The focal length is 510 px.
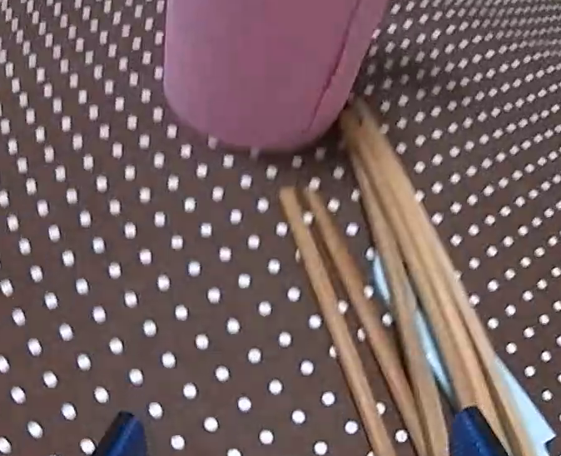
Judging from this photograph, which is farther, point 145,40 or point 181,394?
point 145,40

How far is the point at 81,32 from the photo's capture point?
0.221 metres

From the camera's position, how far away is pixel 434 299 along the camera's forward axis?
17.0 cm

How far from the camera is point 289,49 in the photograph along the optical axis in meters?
0.164

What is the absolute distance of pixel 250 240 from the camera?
0.585 ft

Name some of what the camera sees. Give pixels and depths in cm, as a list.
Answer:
- dotted table [41,271]: 15.6 cm
- pink cup [286,6]: 15.0 cm

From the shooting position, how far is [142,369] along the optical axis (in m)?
0.146

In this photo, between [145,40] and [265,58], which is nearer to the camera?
[265,58]

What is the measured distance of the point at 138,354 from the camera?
5.82 inches

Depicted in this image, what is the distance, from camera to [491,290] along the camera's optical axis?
185 millimetres

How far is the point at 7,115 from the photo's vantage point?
0.187m

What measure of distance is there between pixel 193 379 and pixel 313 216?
7.4 centimetres

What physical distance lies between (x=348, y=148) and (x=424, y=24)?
0.415ft

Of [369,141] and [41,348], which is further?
[369,141]

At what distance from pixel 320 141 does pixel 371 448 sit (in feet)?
0.395

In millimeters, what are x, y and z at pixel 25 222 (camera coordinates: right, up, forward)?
(-89, 4, 164)

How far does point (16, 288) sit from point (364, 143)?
0.461 ft

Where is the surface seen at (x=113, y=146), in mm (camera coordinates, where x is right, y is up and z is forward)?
(-63, 32, 188)
